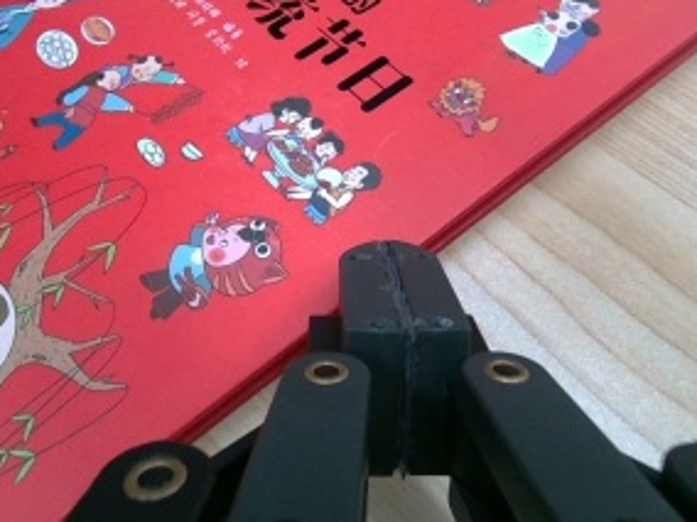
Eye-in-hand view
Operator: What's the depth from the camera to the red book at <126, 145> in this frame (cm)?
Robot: about 11.4 centimeters
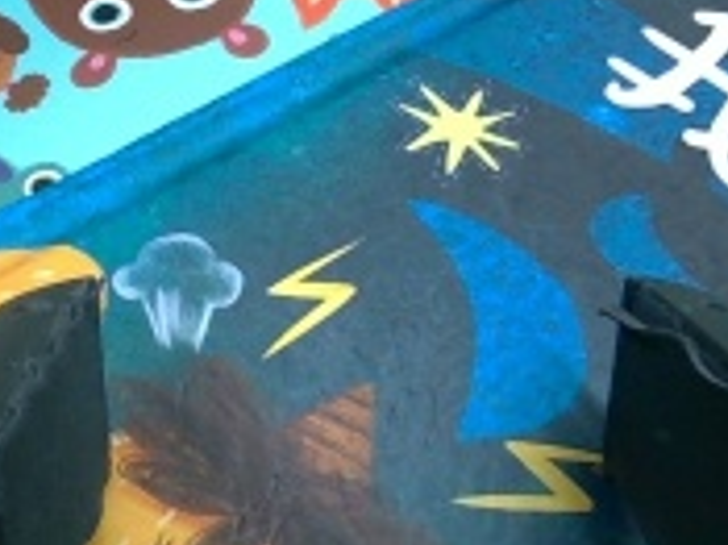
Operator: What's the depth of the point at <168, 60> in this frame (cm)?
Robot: about 14.9 centimeters
